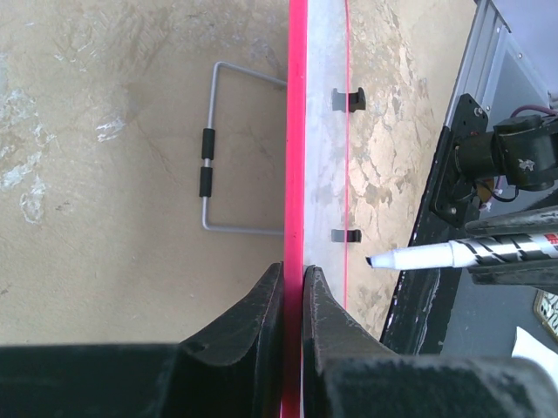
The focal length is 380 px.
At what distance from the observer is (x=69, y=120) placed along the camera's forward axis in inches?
11.36

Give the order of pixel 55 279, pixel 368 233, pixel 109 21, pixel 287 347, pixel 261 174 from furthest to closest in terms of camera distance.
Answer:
pixel 368 233, pixel 261 174, pixel 109 21, pixel 55 279, pixel 287 347

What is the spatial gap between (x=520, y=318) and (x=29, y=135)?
2.347ft

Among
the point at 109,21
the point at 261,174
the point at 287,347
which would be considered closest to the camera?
the point at 287,347

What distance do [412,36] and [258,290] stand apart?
0.502 metres

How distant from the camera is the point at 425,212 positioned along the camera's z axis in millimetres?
489

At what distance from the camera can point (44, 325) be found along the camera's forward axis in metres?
0.276

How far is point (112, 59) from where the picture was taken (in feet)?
1.002

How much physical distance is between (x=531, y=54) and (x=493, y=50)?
0.409 feet

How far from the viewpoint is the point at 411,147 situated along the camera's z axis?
1.589 ft

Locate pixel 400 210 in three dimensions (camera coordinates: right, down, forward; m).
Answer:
(0.157, 0.002, 0.470)

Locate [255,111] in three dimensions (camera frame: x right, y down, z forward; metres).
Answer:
(-0.022, -0.094, 0.367)

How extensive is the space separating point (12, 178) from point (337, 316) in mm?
268

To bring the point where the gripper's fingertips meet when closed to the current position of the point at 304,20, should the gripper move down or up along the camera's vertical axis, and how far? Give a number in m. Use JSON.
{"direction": "up", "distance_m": 0.090}

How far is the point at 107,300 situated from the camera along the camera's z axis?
0.970ft

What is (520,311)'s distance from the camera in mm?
607

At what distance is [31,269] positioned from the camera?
273 millimetres

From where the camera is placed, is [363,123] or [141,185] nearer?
[141,185]

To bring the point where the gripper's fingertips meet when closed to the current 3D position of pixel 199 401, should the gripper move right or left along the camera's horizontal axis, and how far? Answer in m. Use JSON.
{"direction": "left", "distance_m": 0.016}

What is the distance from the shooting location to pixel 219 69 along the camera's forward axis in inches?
13.82

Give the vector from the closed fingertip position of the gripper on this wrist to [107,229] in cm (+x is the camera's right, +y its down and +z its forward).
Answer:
(-13.6, -1.0, 15.0)

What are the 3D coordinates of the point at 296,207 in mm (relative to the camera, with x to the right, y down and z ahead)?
(6, 0, 123)

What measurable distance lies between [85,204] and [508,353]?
0.646 m

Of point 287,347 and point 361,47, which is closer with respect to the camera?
point 287,347

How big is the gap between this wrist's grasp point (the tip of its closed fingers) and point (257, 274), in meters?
0.218

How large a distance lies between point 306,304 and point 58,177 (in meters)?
0.249
